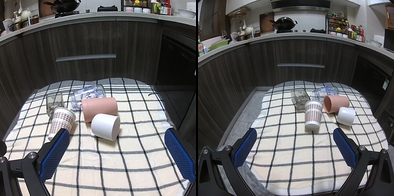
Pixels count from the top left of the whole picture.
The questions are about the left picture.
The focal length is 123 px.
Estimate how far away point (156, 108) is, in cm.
43.0
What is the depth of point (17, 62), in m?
0.895
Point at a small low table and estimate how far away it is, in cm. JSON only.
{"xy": [155, 167], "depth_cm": 25.3}
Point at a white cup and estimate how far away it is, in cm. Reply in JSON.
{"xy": [106, 126], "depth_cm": 29.6}
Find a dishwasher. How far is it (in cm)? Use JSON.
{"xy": [181, 69], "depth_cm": 68.8}
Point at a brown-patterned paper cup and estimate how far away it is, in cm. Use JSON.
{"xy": [61, 122], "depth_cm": 30.4}
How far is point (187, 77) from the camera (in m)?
0.618
